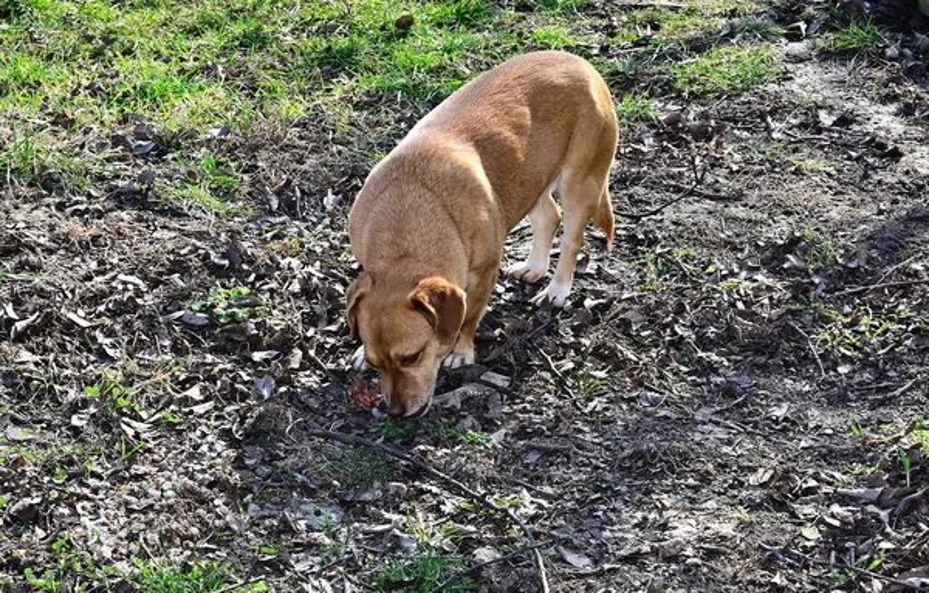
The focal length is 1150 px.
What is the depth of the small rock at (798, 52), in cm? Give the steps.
Edges: (783, 51), (812, 51)
Physical size: about 22.7 cm
Apparent size = 812 - 783 = 29 px
Distance = focal length * physical size / apparent size = 1150 * 22.7 / 29 = 900.2 cm
